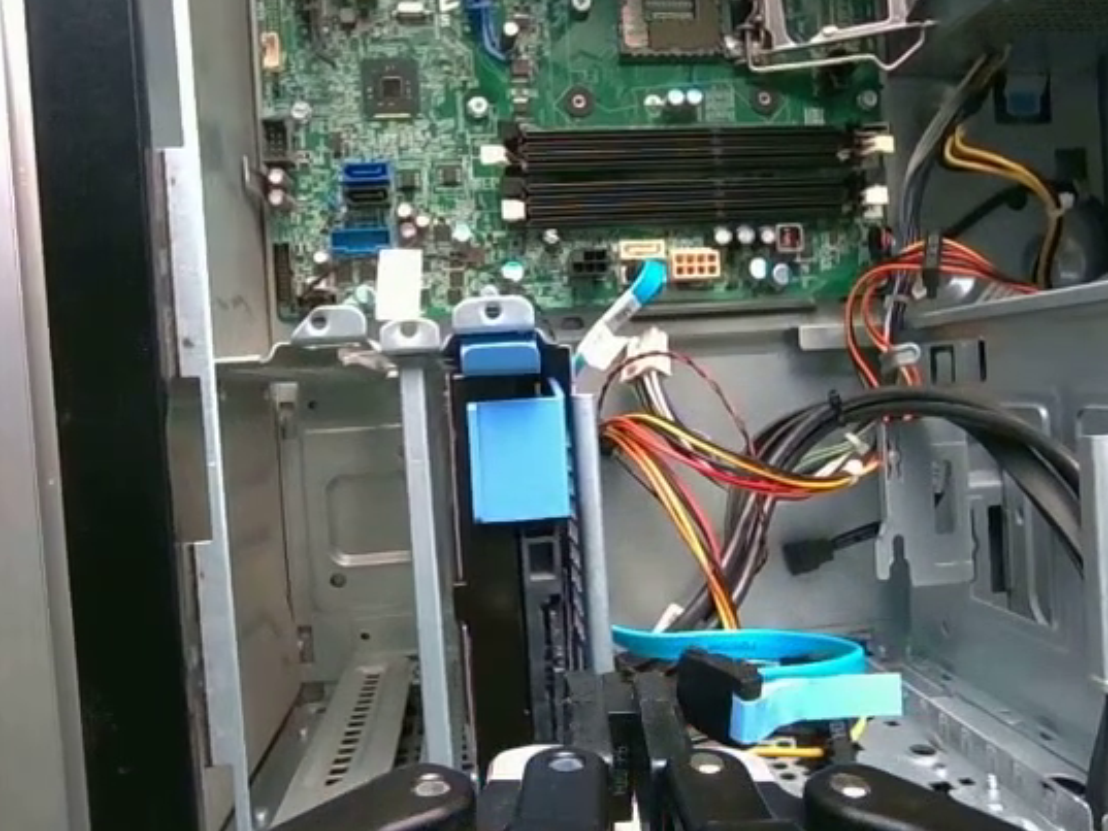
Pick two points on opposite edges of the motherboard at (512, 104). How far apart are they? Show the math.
Physical span ≈ 23.9 cm
Edges: (263, 109), (878, 97)
Span in pixels = √((878 - 263)² + (109 - 97)²) = 615 px
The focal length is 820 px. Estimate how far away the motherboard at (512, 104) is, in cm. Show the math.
Distance = focal length · physical span / span in pixels = 820 · 23.9 / 615 = 31.9 cm
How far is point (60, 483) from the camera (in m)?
0.147
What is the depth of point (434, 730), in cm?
17.6
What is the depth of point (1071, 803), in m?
0.201
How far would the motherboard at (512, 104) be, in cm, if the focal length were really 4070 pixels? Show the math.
Distance = focal length · physical span / span in pixels = 4070 · 23.9 / 615 = 158.2 cm
